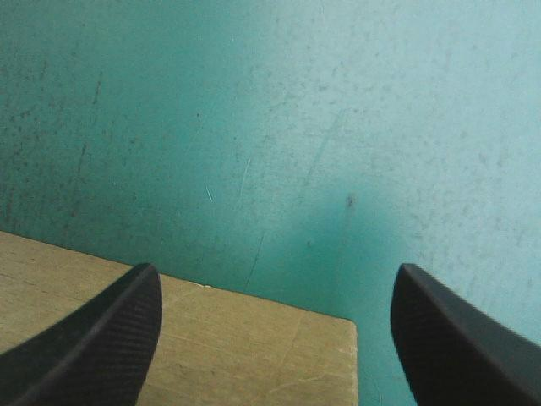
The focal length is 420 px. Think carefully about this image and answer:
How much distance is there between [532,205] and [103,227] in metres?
0.28

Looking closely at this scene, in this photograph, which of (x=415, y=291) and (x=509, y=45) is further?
(x=509, y=45)

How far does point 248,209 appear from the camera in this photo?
0.915 feet

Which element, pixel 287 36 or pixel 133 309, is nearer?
pixel 133 309

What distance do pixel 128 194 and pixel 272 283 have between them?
0.12 m

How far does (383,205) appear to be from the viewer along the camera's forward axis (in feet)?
0.86

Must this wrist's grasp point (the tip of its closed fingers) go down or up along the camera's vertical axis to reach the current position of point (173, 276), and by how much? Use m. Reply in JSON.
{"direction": "down", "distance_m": 0.031}

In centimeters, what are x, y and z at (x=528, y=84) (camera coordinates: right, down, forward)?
(15.3, -5.9, 25.0)

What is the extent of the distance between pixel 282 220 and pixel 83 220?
14.4 cm

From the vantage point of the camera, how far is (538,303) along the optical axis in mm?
245

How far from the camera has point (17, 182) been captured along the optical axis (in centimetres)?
31.2

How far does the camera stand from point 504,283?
0.816 ft

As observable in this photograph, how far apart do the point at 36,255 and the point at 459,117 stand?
29.1 cm

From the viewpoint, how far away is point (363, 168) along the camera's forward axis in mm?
266

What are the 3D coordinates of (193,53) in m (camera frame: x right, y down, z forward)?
(-0.053, -0.090, 0.291)

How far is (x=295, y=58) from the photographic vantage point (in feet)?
0.91

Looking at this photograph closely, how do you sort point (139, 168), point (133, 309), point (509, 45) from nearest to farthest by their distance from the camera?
point (133, 309), point (509, 45), point (139, 168)

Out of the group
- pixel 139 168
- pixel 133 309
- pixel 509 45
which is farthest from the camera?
pixel 139 168

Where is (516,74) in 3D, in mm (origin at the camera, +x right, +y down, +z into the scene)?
(147, -65, 251)

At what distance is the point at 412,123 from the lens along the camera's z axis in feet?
0.86

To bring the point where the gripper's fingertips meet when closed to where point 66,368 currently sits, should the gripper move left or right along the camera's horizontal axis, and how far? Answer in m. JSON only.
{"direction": "left", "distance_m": 0.035}

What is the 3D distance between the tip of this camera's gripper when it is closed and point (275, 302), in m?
0.16

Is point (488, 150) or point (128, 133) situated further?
point (128, 133)

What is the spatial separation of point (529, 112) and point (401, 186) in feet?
0.28

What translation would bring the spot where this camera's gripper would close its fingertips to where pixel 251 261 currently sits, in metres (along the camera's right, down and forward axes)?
(-0.013, 0.020, 0.155)

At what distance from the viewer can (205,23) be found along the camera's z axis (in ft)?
0.95

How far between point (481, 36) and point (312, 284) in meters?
0.18
